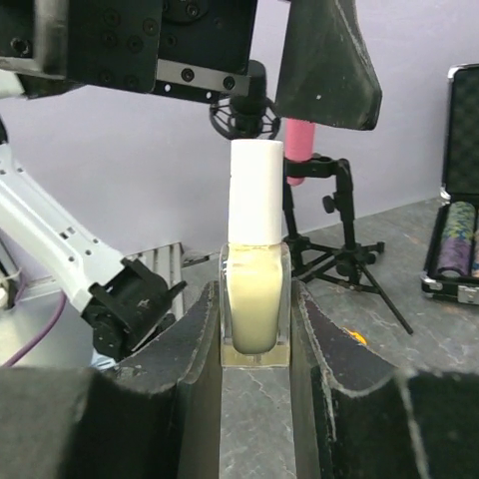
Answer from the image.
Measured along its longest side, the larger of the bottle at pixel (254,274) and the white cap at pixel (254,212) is the bottle.
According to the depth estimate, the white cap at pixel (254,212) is 4.9 inches from the camera.
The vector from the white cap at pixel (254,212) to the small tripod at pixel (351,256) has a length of 17.5 inches.
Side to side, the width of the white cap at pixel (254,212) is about 0.6 inches.
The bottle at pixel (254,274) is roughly 0.8 inches across.
